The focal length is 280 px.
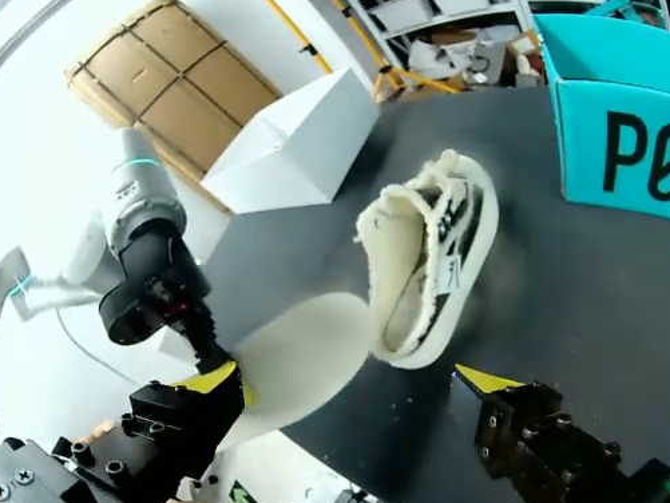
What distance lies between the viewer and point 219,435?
8.3 cm

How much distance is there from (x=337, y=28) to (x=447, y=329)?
2308 mm

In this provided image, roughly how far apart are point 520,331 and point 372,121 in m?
0.53

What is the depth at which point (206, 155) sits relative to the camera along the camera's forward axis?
4.346ft

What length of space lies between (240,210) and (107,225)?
0.52 meters

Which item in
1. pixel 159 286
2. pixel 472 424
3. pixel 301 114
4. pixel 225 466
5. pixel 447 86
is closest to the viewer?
pixel 472 424

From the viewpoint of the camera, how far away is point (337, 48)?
1813 mm

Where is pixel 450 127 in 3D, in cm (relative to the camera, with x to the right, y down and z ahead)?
(20.2, -22.5, 44.2)

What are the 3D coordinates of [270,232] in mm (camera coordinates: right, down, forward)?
(-136, -42, 586)

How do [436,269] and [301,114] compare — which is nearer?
[436,269]

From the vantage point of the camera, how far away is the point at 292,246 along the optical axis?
0.51m

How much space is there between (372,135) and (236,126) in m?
1.16

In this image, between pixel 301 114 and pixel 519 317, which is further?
pixel 301 114

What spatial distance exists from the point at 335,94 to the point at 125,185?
41.9 centimetres

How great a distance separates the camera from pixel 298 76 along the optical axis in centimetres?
171.1

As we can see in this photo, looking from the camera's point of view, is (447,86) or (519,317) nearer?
(519,317)

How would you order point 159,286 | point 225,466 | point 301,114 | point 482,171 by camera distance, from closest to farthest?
point 159,286 → point 482,171 → point 301,114 → point 225,466

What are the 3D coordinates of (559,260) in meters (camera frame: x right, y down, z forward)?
(0.231, 0.004, 0.224)

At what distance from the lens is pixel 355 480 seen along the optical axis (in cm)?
22.0

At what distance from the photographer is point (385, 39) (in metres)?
1.87

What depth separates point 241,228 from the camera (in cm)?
69.5

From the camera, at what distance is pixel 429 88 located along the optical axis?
194.2cm

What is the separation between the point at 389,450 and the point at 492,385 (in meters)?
0.21
